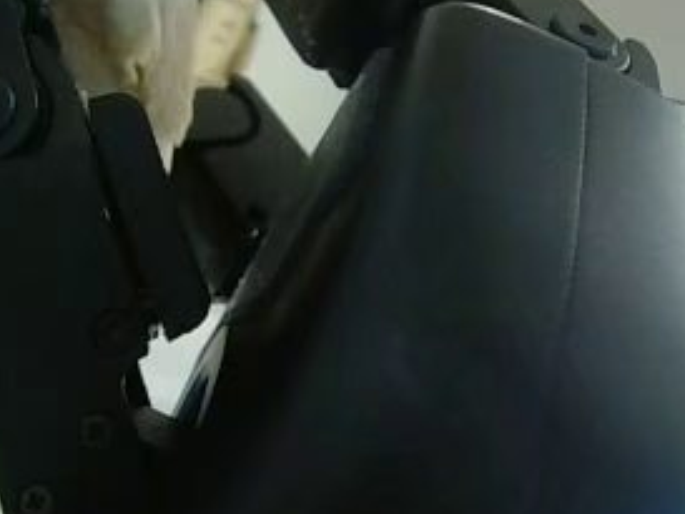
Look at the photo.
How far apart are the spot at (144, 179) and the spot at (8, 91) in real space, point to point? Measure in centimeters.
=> 1.7 centimeters.
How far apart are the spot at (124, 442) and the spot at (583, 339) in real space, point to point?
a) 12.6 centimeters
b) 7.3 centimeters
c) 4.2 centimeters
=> c)
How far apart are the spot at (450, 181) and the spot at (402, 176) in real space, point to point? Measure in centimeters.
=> 0.4 centimeters.
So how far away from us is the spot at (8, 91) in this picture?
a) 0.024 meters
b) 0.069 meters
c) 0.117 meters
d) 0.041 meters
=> b)
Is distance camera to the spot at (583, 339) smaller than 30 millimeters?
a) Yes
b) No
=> b)
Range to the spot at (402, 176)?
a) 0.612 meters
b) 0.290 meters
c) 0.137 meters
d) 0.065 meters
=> d)
